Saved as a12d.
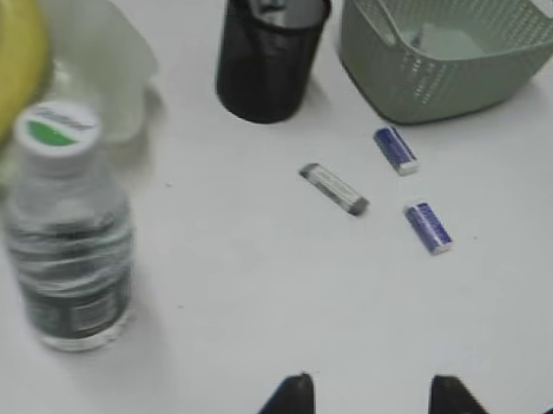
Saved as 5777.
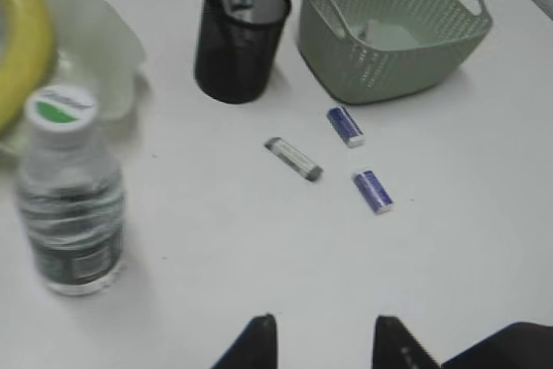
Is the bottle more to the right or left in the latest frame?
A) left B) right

A

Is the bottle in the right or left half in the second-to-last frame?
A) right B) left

B

